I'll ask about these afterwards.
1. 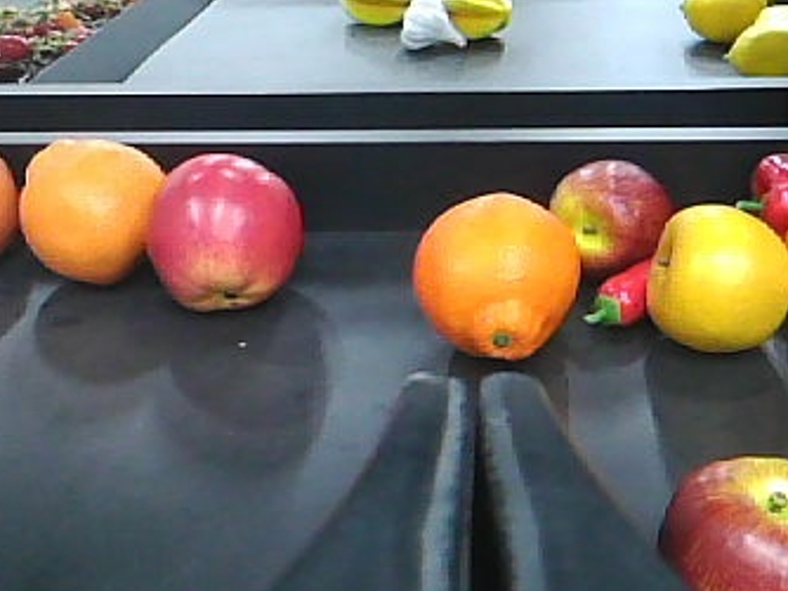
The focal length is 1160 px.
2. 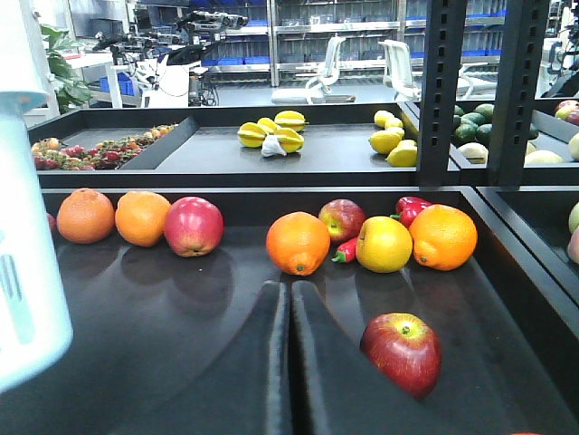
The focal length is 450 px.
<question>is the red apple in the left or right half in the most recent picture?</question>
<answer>Right.</answer>
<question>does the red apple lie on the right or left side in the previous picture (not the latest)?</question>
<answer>Right.</answer>
